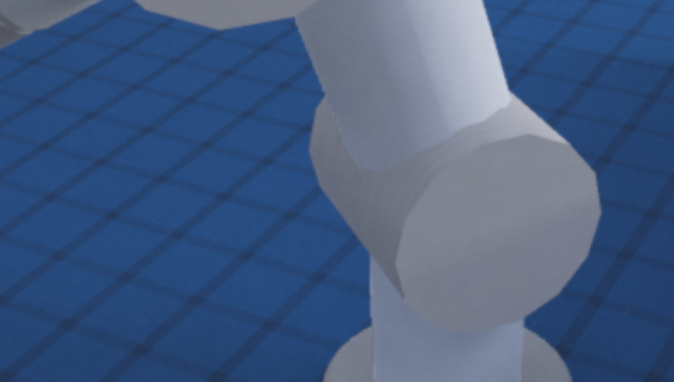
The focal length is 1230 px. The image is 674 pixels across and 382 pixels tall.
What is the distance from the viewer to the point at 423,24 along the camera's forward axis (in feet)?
1.49

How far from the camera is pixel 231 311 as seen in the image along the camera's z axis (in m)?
0.71

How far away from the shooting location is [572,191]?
501 mm

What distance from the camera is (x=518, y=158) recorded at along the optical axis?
48.2 centimetres

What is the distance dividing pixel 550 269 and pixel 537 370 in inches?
3.90

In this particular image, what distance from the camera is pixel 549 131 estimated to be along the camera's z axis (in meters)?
0.49

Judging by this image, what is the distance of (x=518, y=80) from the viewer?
94.8cm

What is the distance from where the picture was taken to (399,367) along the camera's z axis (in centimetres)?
56.0

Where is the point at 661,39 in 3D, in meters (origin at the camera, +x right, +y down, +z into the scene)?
(0.264, -0.123, 1.000)

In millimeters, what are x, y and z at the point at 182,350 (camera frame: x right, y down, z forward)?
(-85, 88, 683)

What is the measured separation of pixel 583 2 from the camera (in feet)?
3.52

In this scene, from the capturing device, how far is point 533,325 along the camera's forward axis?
0.69 m

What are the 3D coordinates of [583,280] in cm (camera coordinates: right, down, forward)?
(14.5, 5.3, 72.1)
